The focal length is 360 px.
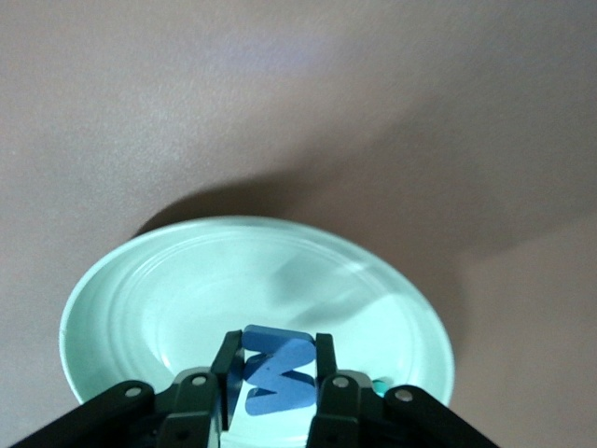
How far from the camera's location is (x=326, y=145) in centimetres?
15.3

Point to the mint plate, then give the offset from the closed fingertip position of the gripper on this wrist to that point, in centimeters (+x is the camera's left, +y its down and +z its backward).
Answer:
(140,300), offset (7.5, -2.4, -2.7)

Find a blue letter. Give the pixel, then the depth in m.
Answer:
(277, 369), 0.147 m

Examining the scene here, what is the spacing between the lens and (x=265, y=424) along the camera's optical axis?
0.237 m

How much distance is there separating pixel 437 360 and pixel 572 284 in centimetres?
7.8

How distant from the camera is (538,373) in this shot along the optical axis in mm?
209

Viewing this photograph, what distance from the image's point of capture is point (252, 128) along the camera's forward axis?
151 mm

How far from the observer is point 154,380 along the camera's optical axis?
22.0 centimetres

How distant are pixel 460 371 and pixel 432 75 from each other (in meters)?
0.166

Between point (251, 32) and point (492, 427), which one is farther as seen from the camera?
point (492, 427)

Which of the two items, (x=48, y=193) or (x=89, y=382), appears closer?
(x=48, y=193)

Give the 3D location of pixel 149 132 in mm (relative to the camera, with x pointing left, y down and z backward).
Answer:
(65, -41, -154)

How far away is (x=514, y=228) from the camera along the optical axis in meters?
0.167

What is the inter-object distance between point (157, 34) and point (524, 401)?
0.909ft

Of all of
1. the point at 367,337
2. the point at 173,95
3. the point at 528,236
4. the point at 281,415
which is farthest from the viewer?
the point at 281,415

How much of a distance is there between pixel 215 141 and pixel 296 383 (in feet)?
0.350

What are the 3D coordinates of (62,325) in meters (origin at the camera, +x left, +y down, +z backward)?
(0.114, 0.046, -0.171)

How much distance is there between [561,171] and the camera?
15.3 centimetres

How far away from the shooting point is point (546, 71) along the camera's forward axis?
0.136 meters
